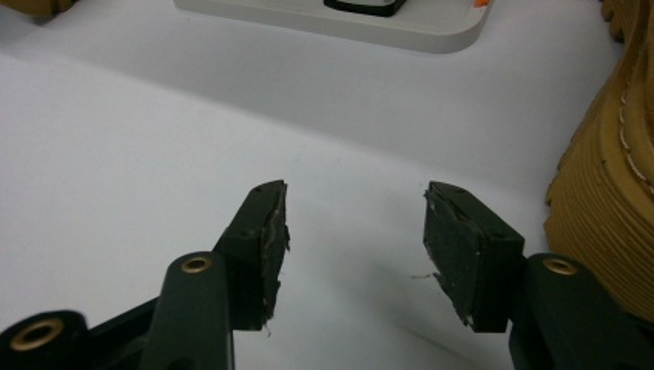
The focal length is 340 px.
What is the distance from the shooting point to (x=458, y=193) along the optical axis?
0.090 metres

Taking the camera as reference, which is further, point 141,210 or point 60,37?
point 60,37

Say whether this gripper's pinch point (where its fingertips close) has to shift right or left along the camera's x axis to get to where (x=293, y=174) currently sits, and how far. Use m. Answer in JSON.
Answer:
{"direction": "left", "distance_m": 0.024}

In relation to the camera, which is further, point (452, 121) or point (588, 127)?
point (452, 121)

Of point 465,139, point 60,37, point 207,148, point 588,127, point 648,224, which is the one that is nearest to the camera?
point 648,224

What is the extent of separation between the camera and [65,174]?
7.32 inches

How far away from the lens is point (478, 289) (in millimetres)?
71

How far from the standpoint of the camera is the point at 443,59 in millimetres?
186

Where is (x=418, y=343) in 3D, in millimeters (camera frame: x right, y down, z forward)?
(32, 54, 114)

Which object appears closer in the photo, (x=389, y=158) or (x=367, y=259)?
(x=367, y=259)

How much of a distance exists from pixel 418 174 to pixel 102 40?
0.264 meters

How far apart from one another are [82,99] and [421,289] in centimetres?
24.1

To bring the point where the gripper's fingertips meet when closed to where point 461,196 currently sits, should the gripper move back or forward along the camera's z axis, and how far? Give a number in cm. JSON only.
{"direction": "back", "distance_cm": 2.4}

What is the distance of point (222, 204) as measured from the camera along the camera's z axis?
158mm

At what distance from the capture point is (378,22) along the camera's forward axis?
19.6 centimetres

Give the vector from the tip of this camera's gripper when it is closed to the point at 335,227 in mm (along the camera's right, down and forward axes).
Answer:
(-5, 12, 30)

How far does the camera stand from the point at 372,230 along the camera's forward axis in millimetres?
139

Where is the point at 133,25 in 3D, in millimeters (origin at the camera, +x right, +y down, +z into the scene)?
(-153, -126, 263)

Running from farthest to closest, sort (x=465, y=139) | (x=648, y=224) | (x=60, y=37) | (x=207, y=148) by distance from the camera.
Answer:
(x=60, y=37) > (x=207, y=148) > (x=465, y=139) > (x=648, y=224)

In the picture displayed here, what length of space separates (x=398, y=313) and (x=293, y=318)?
0.039m

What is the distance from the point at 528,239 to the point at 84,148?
9.17 inches

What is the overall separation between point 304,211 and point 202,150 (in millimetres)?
71

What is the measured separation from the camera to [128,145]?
19.0 centimetres

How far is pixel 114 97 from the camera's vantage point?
0.217 m

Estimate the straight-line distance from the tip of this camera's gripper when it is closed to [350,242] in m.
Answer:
0.031

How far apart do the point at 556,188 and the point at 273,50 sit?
0.574ft

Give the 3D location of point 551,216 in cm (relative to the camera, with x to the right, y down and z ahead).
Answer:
(8.1, 1.2, 12.0)
